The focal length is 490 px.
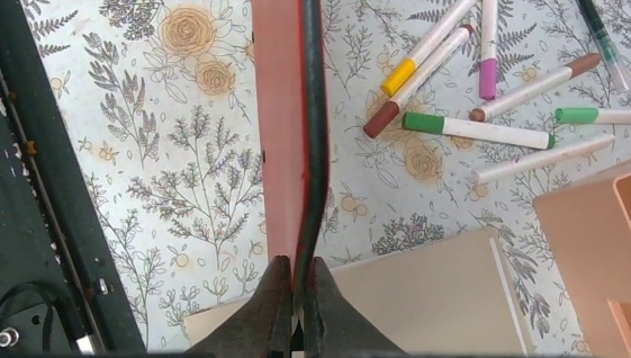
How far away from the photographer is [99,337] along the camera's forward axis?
1.101ft

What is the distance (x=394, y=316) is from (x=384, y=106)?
159 mm

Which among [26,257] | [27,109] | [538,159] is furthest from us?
[538,159]

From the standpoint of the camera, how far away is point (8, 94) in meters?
0.35

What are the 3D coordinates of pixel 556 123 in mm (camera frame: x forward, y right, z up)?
(406, 197, 45)

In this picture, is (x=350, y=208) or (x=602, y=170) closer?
(x=350, y=208)

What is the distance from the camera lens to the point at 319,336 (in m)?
0.08

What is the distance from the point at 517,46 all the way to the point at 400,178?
15.2cm

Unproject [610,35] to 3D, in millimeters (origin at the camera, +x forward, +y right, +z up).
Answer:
(427, 251, 122)

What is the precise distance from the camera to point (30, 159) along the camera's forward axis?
0.35m

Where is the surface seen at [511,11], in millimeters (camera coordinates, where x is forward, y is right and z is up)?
(417, 163, 139)

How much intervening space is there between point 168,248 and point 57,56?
6.47 inches

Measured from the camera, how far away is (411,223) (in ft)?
1.23

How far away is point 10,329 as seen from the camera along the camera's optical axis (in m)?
0.31

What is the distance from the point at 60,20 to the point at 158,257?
0.630 feet

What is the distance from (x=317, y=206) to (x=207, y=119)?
0.28 metres

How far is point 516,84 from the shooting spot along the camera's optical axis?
407 millimetres

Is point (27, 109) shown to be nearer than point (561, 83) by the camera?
Yes

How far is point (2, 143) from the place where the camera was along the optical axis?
34.2cm

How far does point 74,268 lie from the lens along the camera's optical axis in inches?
13.52

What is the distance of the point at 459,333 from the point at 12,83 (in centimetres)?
37.8

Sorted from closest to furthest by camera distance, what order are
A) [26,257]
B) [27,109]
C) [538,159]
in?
[26,257]
[27,109]
[538,159]
